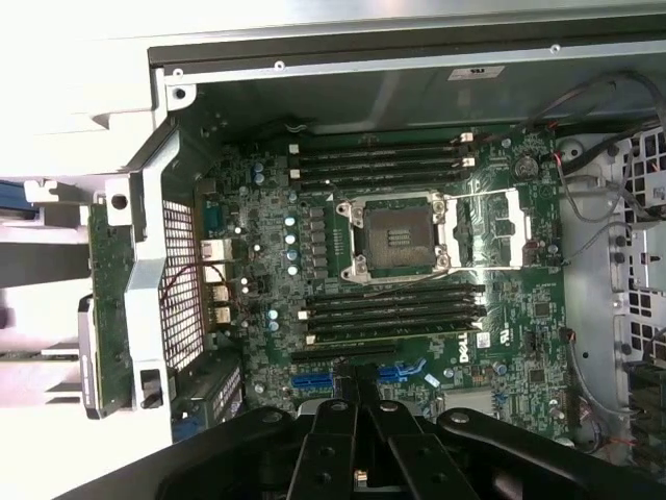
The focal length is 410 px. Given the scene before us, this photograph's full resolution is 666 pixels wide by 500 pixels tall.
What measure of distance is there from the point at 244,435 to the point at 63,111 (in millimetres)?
196

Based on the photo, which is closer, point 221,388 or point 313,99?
point 313,99

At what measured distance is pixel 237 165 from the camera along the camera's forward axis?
1.145 feet

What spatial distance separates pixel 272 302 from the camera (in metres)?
0.352

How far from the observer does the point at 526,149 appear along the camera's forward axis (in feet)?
1.161

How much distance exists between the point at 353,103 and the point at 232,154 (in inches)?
4.85

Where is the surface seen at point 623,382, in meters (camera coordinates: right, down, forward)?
(0.268, 0.117, 0.372)

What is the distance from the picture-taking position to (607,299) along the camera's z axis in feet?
1.222

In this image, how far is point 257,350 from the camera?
353mm

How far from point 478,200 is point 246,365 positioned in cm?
24.6

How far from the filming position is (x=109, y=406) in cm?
30.4

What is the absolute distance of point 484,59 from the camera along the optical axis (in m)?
0.202

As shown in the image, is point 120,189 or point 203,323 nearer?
point 120,189

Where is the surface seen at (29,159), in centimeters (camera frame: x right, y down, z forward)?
(-15.9, -5.0, 21.3)

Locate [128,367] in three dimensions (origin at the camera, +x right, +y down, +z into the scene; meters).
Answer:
(-0.163, 0.090, 0.326)

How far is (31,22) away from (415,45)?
186 mm

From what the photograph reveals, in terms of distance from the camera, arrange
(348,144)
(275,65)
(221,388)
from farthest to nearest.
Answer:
(348,144), (221,388), (275,65)

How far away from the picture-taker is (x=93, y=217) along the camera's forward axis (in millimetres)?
285

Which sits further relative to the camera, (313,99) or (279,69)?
(313,99)

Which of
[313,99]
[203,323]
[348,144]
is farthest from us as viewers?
[348,144]

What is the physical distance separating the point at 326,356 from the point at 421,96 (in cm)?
21.8

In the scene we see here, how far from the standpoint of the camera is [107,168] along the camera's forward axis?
0.689ft

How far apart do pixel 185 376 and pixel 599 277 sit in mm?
361
